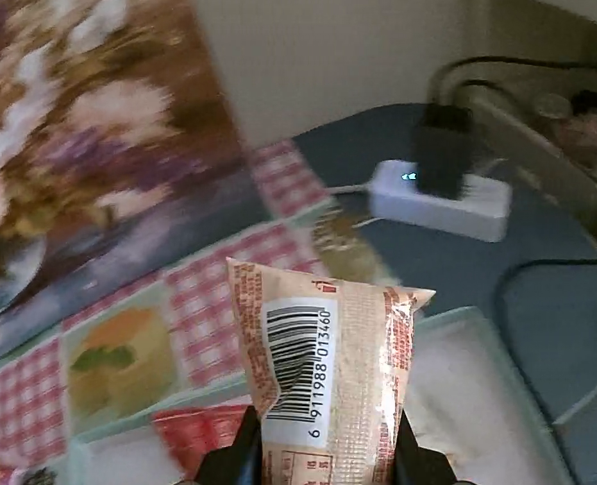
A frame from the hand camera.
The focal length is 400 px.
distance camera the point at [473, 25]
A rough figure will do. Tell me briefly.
Depth: 399 millimetres.
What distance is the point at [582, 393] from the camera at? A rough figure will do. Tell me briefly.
195 millimetres.
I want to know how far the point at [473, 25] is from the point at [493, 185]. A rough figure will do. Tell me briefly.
Looks like 249 millimetres.
